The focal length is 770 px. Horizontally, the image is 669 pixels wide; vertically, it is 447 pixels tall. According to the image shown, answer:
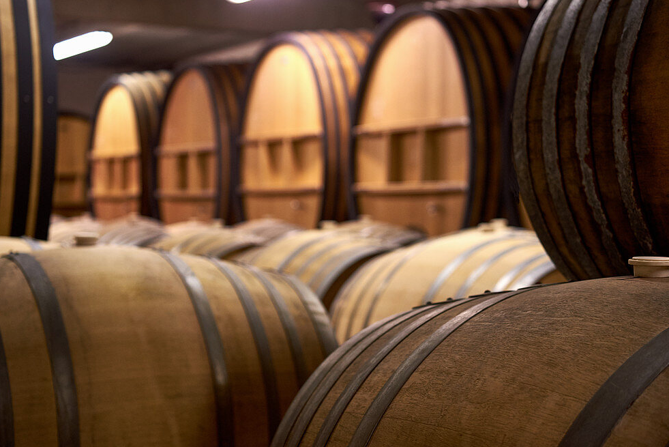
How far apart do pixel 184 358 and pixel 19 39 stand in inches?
72.6

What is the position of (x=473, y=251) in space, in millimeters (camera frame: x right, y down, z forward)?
(485, 98, 2706)

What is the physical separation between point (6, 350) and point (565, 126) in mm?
1133

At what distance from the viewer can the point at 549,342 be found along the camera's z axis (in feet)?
3.12

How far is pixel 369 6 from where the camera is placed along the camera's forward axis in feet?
31.4

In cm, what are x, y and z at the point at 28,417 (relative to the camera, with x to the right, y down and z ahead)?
(-57, 36, 143)

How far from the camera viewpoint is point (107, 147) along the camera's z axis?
8.50m

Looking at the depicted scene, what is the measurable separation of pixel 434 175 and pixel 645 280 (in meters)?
3.52

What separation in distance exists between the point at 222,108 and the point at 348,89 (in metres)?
1.50

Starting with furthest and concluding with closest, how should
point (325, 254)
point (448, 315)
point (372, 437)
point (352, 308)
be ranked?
point (325, 254)
point (352, 308)
point (448, 315)
point (372, 437)

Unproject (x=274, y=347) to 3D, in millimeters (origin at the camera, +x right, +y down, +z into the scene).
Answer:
(-136, 281, 1750)

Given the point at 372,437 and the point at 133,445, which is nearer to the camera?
the point at 372,437

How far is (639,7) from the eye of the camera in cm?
131

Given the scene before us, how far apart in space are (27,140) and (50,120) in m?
0.13

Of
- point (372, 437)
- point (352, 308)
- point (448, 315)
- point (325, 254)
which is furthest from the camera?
point (325, 254)

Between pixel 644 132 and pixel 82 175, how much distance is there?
919 cm

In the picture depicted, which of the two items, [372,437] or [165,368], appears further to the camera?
[165,368]

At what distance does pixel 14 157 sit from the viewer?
293 cm

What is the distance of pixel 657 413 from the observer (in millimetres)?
802

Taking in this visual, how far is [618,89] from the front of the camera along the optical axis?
1309 millimetres

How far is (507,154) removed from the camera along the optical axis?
399 cm

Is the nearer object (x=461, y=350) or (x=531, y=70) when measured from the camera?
(x=461, y=350)

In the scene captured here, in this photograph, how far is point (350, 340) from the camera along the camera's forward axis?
53.5 inches
